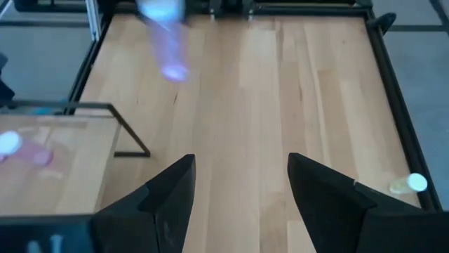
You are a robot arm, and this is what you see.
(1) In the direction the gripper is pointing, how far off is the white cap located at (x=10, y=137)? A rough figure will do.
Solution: 15 centimetres.
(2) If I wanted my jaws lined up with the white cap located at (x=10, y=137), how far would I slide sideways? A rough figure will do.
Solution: Left 27 centimetres.
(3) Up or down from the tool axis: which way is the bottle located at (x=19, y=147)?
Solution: Down.
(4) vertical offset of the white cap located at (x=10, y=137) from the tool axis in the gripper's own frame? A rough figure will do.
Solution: Down 5 centimetres.
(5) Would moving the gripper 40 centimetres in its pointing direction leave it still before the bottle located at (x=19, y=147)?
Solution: Nope.
